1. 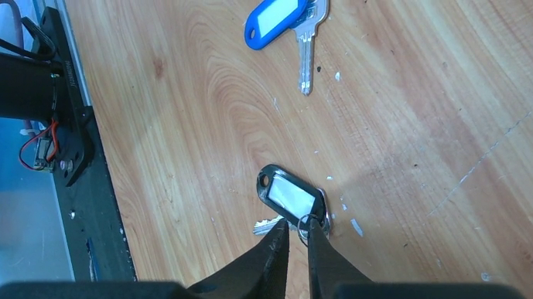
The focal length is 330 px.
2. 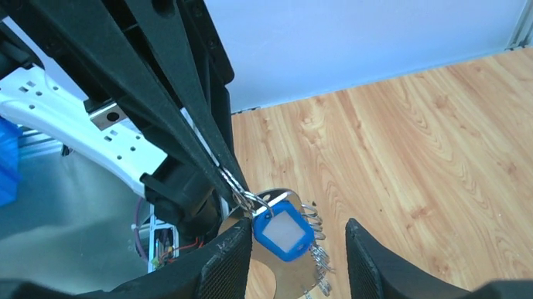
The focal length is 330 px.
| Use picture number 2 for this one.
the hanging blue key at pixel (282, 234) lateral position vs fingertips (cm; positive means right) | -0.6 |
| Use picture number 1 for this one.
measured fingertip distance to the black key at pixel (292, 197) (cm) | 2.3 |
